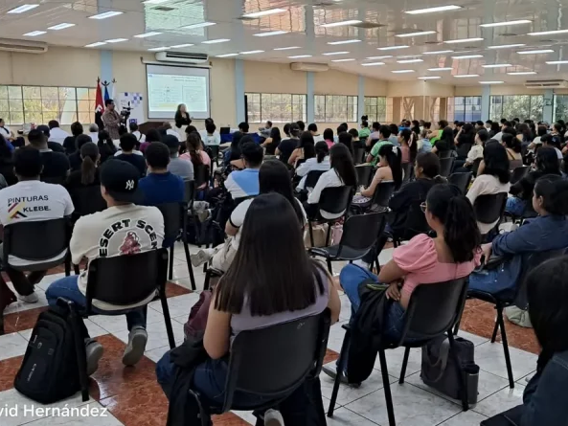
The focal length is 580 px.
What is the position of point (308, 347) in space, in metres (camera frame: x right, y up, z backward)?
(0.08, -0.46, -1.96)

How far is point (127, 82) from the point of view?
16.0m

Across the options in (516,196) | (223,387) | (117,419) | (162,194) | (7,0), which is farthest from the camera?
(7,0)

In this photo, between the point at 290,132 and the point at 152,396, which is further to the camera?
the point at 290,132

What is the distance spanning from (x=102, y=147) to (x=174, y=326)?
11.9ft

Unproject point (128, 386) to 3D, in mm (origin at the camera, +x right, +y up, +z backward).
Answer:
(-770, -864, -2953)

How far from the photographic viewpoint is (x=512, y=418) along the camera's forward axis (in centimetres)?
157

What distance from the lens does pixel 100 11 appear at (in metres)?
9.03

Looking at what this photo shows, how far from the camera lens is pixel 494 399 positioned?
2730 mm

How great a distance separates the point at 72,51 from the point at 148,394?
45.1 ft

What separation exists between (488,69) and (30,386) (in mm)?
17320

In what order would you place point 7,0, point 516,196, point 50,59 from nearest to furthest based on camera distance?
point 516,196 → point 7,0 → point 50,59

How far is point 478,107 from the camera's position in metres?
25.0

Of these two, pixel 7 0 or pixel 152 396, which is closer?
pixel 152 396

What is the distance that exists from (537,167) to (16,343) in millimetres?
4690

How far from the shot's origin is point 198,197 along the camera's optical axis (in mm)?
6573

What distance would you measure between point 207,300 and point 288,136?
818 centimetres

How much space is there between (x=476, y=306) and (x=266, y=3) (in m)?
5.40

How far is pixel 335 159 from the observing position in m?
5.12

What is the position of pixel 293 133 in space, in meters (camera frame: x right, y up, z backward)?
(0.16, 1.31, -9.55)

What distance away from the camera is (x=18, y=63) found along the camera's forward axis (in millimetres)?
14004

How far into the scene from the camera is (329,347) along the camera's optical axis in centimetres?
336

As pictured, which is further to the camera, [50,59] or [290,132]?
[50,59]
